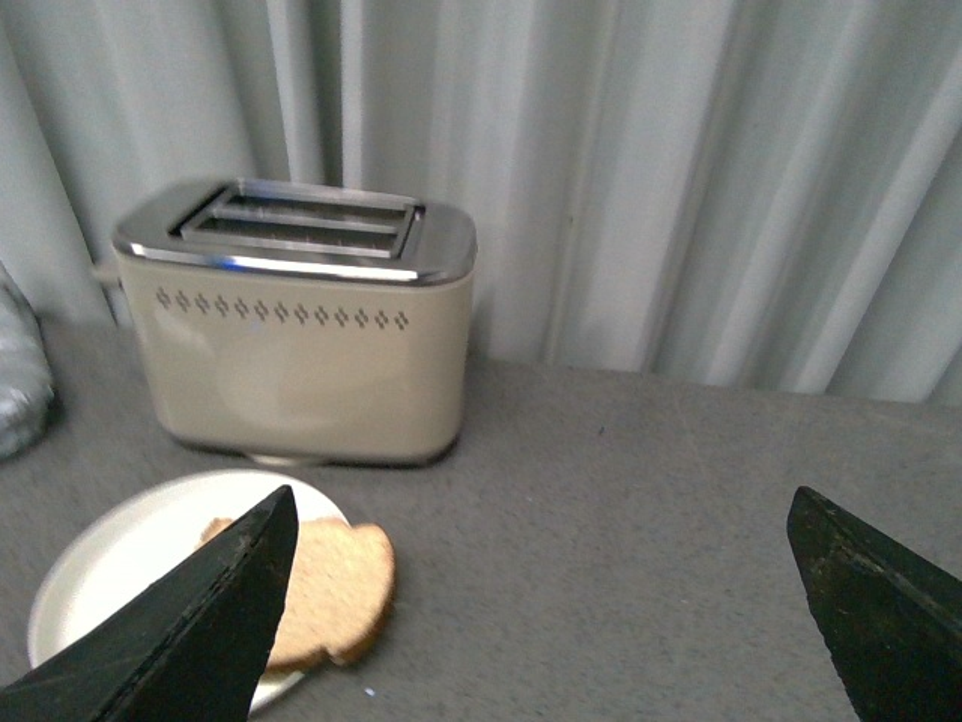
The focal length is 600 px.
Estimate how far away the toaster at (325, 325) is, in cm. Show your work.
Physical size ≈ 23.7 cm
Edge pixels: (129, 309), (466, 338)
Apparent size = √((466 − 129)² + (338 − 309)²) = 338 px
Depth = focal length × physical size ÷ apparent size = 600 × 23.7 ÷ 338 = 42.1 cm
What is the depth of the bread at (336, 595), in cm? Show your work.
Physical size ≈ 8.6 cm
Edge pixels: (322, 659), (353, 527)
Apparent size = √((353 − 322)² + (659 − 527)²) = 136 px
Depth = focal length × physical size ÷ apparent size = 600 × 8.6 ÷ 136 = 37.9 cm
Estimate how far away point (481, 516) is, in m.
0.464
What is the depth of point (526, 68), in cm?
50.2
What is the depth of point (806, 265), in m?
0.627
